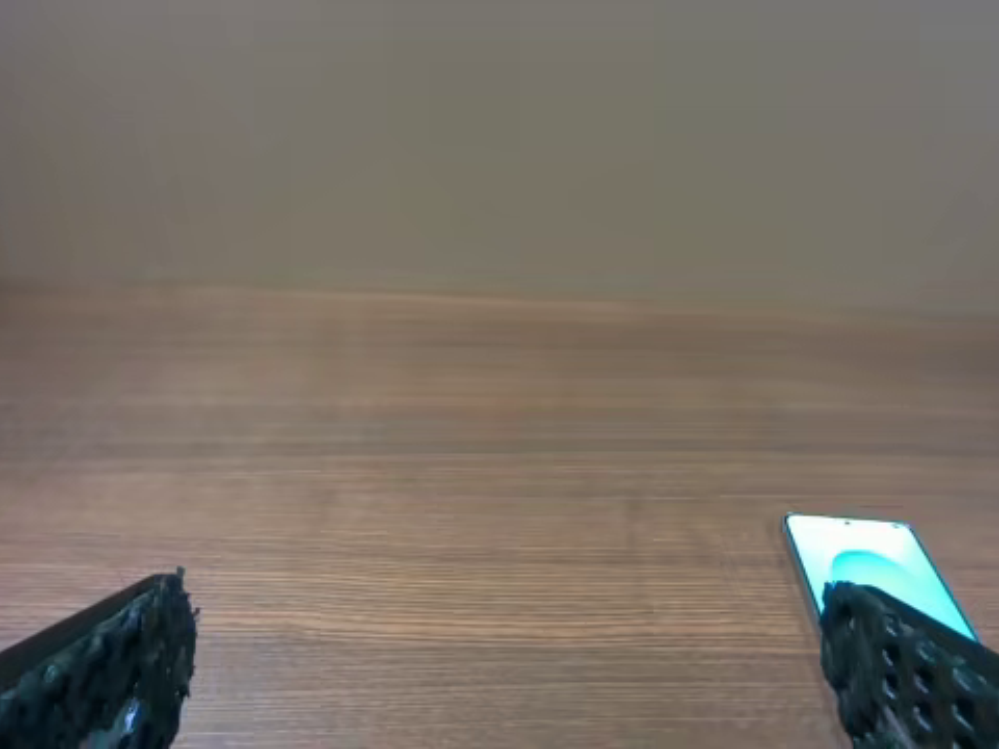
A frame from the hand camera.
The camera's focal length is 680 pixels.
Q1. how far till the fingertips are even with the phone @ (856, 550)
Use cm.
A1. Approx. 20.5 cm.

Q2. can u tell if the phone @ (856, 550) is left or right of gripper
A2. Right.

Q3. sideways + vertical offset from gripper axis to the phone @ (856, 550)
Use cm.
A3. Right: 17.5 cm / down: 16.4 cm.

